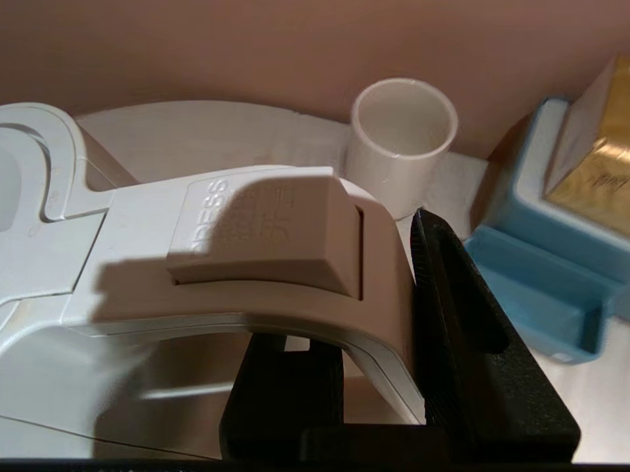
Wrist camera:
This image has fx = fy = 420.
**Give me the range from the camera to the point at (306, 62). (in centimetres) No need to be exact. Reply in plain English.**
The point at (306, 62) sits about 37 centimeters away.

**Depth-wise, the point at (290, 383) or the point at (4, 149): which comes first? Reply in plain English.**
The closer one is the point at (290, 383).

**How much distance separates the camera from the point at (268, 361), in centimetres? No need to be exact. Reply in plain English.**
Around 8 centimeters.

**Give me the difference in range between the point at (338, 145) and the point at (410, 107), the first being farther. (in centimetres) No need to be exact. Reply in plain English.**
Something like 9 centimeters.

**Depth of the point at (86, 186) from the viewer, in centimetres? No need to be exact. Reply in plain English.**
About 8 centimeters.

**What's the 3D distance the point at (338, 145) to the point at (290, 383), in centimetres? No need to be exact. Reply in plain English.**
approx 35 centimeters

